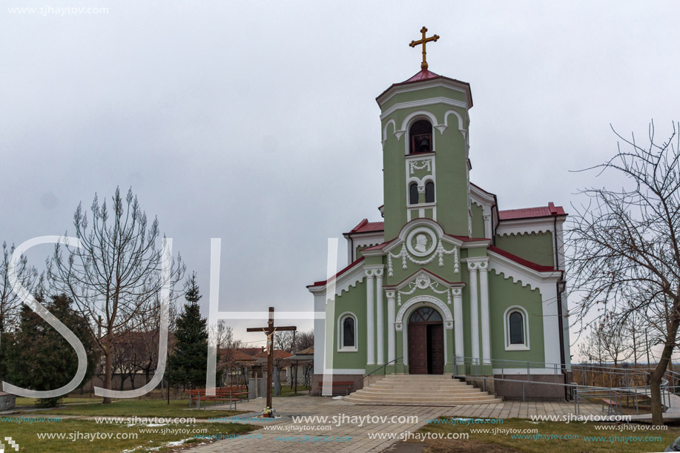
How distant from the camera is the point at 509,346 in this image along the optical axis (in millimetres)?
20766

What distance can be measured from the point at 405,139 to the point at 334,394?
11.0m

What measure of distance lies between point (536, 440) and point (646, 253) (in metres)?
3.95

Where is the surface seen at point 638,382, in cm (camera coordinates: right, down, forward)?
(1318, 692, 2472)

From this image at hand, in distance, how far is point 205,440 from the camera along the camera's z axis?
1024 centimetres

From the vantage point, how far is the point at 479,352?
20.7m

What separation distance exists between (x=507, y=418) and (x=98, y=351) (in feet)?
49.7

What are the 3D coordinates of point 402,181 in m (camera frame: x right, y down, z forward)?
(2.60, -1.89, 23.36)

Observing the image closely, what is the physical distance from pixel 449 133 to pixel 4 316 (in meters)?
25.7

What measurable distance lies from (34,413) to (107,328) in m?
4.99

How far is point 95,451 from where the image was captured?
29.2 feet

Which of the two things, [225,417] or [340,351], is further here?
[340,351]

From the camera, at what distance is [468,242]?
2155 cm

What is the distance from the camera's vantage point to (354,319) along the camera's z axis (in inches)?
920

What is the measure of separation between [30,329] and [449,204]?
16.2 meters

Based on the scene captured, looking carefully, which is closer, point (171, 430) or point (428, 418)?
point (171, 430)

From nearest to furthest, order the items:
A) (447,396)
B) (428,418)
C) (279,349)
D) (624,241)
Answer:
(624,241), (428,418), (447,396), (279,349)

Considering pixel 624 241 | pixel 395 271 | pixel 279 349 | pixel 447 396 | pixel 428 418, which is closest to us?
pixel 624 241

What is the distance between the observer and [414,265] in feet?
72.5

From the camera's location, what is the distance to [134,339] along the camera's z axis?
30875mm

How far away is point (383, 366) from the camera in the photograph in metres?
21.6

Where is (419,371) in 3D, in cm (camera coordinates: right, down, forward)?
(304, 555, 2144)

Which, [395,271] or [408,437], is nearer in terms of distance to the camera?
[408,437]
